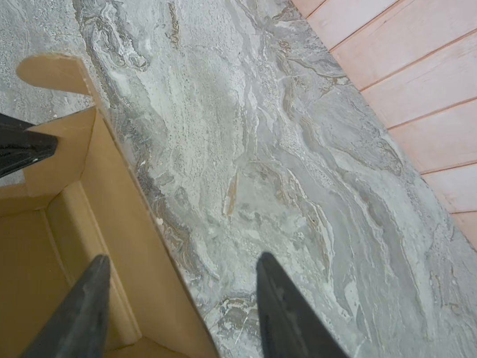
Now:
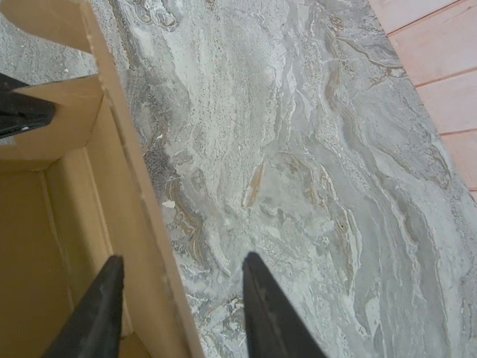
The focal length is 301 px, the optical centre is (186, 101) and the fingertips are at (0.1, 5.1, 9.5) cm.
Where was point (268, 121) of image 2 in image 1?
[236, 137]
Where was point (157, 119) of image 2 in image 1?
[139, 148]
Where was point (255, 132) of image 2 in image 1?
[226, 148]
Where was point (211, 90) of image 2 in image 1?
[184, 116]
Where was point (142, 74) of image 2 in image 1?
[122, 111]
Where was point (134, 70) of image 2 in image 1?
[115, 107]
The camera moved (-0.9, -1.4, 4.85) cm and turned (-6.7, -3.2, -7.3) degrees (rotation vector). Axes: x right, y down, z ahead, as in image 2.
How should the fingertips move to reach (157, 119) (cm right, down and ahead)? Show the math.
Match in image 1: (139, 148)
Lens distortion: small, but non-square pixels can throw off triangulation
Depth by eye ≈ 31.2 cm
Right of the camera = (x − centre x) × depth ÷ focal length = (157 − 186) × 31.2 ÷ 301 = -3.0 cm
Down from the camera = (y − centre y) × depth ÷ focal length = (119 − 101) × 31.2 ÷ 301 = 1.9 cm
Offset = (right, down, depth) − fingertips = (-3.0, 1.9, 31.2) − (0.1, 5.1, 9.5) = (-3.1, -3.2, 21.7) cm
Would closing now pinch that exact spot? no
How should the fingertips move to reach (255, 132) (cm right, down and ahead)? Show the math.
Match in image 1: (226, 148)
Lens distortion: small
Without the rotation = (226, 148) rotated by (6.7, 3.2, 7.3) degrees = (239, 118)
Disparity in x = 239 − 255 = -16 px
Pixels from centre = 239 − 186 = 53 px
Depth = (focal length × move right − pixels from centre × move ahead) ÷ disparity = (301 × (-0.9) − 53 × 4.85) ÷ (-16) = (-270.9 − 257.05) ÷ (-16) = -527.95 ÷ (-16) = 33.0 cm
Right of the camera ≈ 7.6 cm
Down from the camera ≈ 3.2 cm
Offset = (right, down, depth) − fingertips = (7.6, 3.2, 33.0) − (0.1, 5.1, 9.5) = (7.5, -1.9, 23.5) cm
Would closing now pinch that exact spot? no
